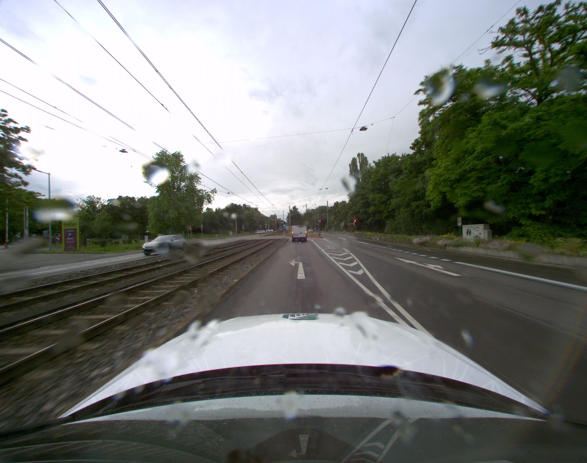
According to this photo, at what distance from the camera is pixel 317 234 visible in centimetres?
4822

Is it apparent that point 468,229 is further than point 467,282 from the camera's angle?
Yes

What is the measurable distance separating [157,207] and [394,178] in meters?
36.2

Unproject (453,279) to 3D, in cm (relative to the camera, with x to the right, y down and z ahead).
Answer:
(464, 145, 653)

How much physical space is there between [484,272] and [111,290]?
1191 centimetres

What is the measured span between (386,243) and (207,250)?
18594 millimetres

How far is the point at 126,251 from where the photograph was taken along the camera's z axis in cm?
2435

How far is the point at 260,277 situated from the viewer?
728 cm

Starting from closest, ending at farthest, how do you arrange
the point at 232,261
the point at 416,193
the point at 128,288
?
the point at 128,288, the point at 232,261, the point at 416,193

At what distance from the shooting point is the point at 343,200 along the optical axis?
7618 cm

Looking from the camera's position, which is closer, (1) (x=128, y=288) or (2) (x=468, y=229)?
(1) (x=128, y=288)

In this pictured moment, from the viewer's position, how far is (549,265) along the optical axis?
8.11m

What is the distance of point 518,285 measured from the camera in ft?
18.7

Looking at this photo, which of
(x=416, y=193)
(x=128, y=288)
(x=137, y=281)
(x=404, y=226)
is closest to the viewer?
(x=128, y=288)

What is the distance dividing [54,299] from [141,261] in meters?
7.55

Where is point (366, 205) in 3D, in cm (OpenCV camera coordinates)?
(1182, -421, 3746)

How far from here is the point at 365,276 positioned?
7112 mm

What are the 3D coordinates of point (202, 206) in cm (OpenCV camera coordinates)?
(-1803, -440, 4147)

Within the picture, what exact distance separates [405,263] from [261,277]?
6.24 metres

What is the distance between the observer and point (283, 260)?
37.8ft

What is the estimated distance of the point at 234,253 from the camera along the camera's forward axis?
17.3 metres

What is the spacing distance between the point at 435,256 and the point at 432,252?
2.46 metres

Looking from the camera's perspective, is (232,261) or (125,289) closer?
(125,289)
